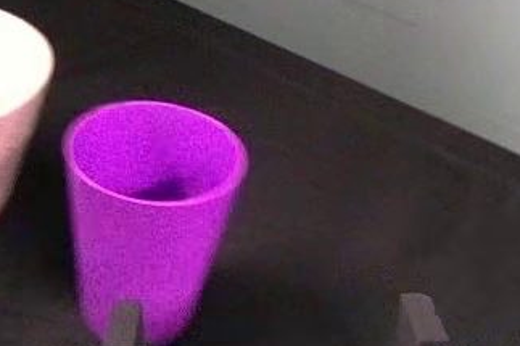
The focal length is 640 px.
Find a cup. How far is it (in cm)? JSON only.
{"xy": [155, 171], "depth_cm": 26.9}
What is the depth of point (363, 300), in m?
0.30
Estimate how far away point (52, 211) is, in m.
0.31
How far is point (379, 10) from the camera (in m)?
0.77
